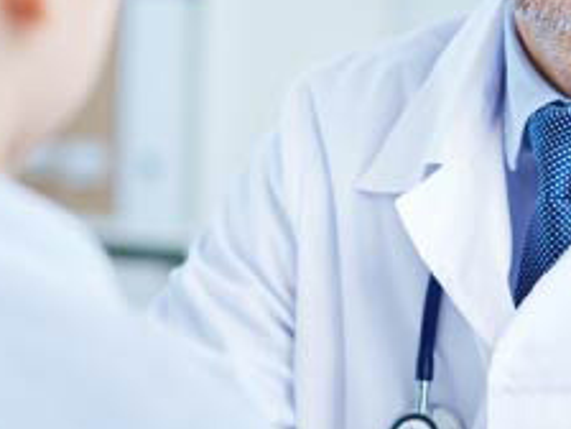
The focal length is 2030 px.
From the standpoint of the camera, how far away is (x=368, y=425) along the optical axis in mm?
1616

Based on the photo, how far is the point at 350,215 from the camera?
1.68 m

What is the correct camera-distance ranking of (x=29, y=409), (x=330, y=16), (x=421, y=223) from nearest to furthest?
(x=29, y=409)
(x=421, y=223)
(x=330, y=16)

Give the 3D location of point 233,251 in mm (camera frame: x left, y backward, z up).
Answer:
(43, -1715, -31)

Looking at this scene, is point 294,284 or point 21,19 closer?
point 21,19

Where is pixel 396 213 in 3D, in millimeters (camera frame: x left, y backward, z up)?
(-90, -1660, 1)

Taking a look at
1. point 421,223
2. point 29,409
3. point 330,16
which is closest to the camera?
point 29,409

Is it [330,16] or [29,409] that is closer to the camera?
[29,409]

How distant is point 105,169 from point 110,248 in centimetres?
15

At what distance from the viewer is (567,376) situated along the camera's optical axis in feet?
4.99

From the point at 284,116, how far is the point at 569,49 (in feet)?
0.84

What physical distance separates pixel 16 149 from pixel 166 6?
7.71 ft

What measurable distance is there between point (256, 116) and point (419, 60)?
5.46 ft

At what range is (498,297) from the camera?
1.57 meters

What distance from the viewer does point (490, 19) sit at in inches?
68.8

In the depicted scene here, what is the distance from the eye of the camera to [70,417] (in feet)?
2.69

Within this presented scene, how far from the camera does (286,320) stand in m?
1.68

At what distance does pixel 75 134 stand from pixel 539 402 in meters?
1.92

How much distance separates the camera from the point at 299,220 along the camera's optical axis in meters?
1.70

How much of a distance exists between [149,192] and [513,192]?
5.70 ft

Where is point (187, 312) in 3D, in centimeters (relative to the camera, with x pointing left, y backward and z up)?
(8, -170, -8)

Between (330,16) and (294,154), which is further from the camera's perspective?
(330,16)

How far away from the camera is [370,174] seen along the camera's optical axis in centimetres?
168
